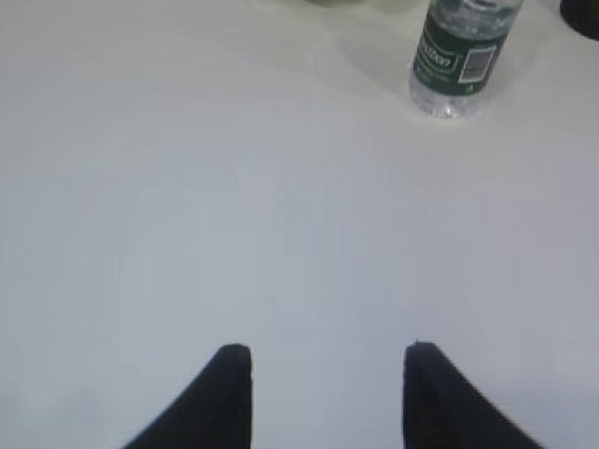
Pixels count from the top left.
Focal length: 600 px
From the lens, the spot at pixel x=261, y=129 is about 45.9 centimeters away.
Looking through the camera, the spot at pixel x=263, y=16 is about 53.8 centimeters away.
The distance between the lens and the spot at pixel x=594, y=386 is 35.5 centimeters.
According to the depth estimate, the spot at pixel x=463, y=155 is 45.5 centimeters from the camera.
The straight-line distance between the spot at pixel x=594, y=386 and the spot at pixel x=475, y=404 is 31.0 centimeters.
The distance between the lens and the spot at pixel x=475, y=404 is 9.2 centimeters.
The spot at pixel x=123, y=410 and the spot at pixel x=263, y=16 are 35.6 centimeters apart.
